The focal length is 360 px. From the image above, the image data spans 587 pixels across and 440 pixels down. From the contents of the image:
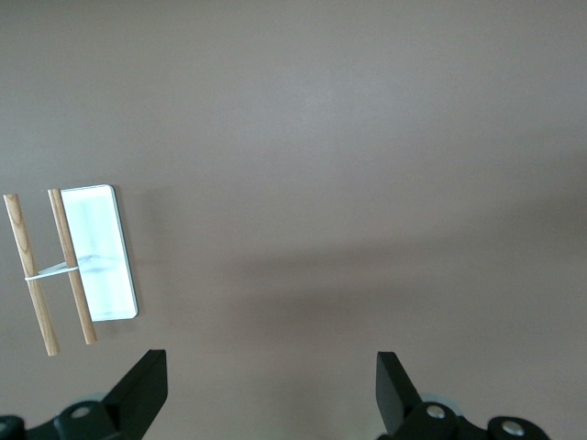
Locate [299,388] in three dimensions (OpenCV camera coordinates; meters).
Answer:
(0.006, 0.298, 0.642)

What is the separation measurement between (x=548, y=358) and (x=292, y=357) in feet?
1.42

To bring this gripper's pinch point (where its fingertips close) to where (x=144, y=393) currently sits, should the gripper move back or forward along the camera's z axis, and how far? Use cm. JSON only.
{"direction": "back", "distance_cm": 3.7}

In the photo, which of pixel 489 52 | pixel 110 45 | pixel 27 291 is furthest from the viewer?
pixel 27 291

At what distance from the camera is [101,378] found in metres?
0.68

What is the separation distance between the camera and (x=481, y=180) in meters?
0.55

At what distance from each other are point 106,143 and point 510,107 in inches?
25.02

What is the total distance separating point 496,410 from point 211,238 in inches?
22.81

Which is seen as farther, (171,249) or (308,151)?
(171,249)

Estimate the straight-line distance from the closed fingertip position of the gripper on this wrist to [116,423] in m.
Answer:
0.07

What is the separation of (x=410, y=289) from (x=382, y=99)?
12.09 inches

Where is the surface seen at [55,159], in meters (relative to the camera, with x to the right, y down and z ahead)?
(-0.410, -0.109, 0.599)

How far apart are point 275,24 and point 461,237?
0.44 meters

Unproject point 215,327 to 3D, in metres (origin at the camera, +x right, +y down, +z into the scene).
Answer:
(-0.143, 0.185, 0.633)

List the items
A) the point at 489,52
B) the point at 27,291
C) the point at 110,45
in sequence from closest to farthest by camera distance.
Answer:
the point at 489,52 → the point at 110,45 → the point at 27,291

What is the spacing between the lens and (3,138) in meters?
0.60

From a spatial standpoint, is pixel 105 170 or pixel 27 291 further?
pixel 27 291

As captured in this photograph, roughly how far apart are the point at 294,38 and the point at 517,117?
353 mm

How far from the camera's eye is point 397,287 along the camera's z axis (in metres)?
0.59

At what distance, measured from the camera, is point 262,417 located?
26.02 inches

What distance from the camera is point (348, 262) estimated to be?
23.20 inches

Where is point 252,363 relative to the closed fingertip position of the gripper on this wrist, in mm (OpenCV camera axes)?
(-69, 190, 477)

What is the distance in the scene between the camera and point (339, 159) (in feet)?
1.83

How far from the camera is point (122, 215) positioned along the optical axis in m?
0.61

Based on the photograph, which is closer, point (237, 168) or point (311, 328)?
point (237, 168)

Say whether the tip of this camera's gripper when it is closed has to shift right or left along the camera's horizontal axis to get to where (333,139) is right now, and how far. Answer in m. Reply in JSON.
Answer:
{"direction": "right", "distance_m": 0.068}

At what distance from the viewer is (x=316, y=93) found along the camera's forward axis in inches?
21.32
